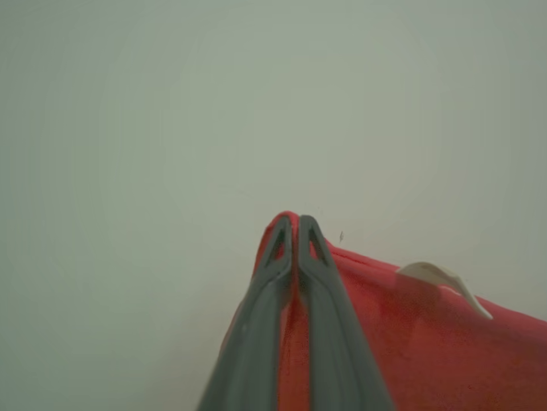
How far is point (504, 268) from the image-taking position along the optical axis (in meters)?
0.30

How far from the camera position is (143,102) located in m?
0.22

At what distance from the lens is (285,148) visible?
0.803 ft

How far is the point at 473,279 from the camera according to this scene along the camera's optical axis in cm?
29.0

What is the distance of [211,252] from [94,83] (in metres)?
0.16

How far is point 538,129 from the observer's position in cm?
32.9

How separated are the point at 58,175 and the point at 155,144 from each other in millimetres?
74

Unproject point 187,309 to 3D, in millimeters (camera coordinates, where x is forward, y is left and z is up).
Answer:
(234, 72, -88)

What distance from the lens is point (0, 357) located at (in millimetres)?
209

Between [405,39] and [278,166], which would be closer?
[278,166]

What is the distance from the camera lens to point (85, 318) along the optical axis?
8.65 inches

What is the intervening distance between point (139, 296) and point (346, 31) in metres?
0.35

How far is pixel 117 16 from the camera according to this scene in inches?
8.64

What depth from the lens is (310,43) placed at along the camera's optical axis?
0.999ft

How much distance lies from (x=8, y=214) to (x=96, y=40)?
146 millimetres

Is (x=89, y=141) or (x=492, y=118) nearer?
(x=89, y=141)

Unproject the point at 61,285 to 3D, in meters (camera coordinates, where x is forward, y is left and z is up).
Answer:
(0.216, 0.164, -0.062)

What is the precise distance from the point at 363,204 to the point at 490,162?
0.20 meters

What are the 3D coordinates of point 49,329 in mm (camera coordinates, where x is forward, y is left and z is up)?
(215, 175, -97)

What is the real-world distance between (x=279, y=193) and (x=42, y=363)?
0.23 meters
